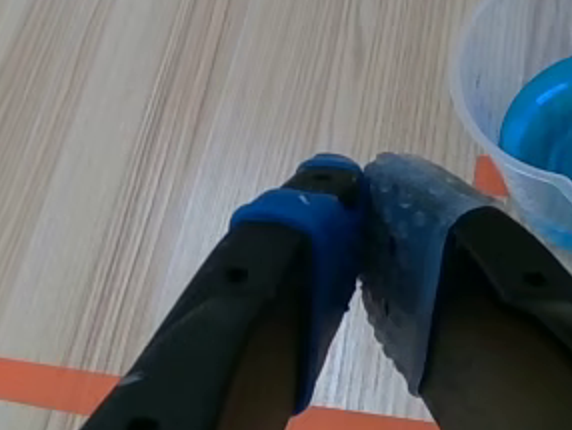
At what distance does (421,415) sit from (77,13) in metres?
0.337

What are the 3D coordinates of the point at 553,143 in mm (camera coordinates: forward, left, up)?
(303, -103, 28)

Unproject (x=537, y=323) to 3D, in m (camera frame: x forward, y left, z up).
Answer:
(0.084, -0.027, -0.012)

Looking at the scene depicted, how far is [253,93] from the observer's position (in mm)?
407

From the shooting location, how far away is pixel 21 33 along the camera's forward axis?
1.669 ft

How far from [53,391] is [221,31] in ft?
0.690

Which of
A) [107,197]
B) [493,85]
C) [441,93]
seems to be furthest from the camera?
[107,197]

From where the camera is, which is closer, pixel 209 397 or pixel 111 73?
pixel 209 397

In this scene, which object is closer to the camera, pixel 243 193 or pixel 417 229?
pixel 417 229

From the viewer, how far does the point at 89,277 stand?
39.5 cm

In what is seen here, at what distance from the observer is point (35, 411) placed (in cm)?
37.1

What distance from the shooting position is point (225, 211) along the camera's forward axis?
38.0 cm

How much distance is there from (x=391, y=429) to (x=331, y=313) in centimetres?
20.0

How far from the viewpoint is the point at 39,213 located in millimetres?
429

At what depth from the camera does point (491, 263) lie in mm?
95

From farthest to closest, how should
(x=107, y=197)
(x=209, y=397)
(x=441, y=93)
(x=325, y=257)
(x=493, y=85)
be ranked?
(x=107, y=197) > (x=441, y=93) > (x=493, y=85) > (x=325, y=257) > (x=209, y=397)

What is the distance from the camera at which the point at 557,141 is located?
0.995 ft

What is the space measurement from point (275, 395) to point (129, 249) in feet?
1.003

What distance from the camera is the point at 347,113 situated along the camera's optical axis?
1.242ft

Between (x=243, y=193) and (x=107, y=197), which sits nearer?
(x=243, y=193)

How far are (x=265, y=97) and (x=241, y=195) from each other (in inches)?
2.23

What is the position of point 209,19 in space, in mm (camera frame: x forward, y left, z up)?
(446, 44, 112)

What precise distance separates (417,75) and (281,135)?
72mm
